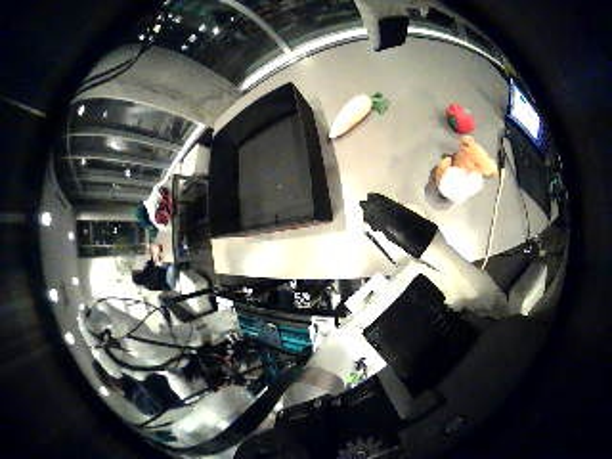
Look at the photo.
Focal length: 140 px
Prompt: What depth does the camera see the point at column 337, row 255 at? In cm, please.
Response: About 37 cm.

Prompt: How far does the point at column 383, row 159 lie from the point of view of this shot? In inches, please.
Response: About 13 in.

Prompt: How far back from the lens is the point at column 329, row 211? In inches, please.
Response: About 14 in.

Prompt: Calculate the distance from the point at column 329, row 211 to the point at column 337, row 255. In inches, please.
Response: About 5 in.

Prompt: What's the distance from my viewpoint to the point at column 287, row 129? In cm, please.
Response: About 44 cm.

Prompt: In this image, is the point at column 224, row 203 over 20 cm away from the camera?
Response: Yep.

